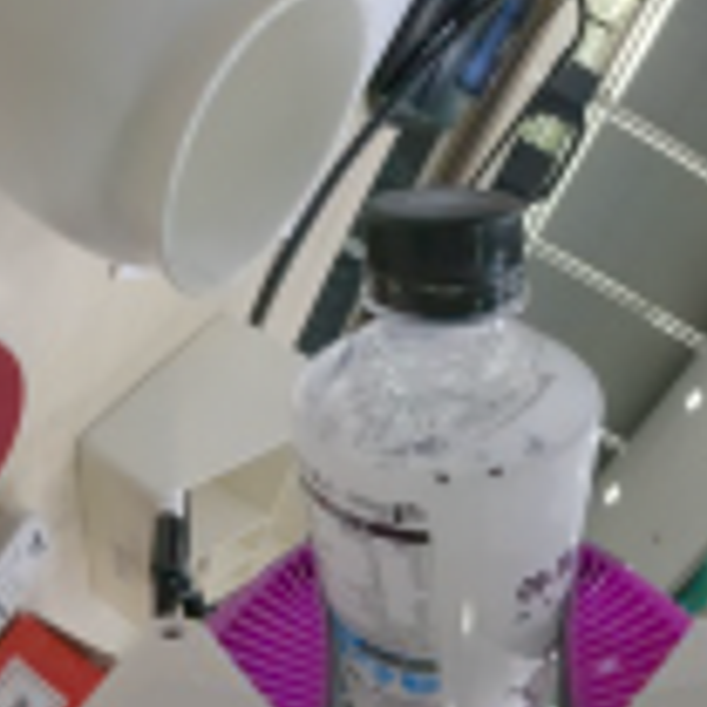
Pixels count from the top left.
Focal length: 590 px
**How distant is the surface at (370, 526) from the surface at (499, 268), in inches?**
About 1.8 inches.

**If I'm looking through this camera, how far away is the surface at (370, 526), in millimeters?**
About 95 millimeters.

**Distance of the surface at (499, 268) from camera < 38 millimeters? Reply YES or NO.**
NO.

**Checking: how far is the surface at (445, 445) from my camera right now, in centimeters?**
About 9.0 centimeters.

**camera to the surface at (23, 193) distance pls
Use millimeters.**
About 110 millimeters.

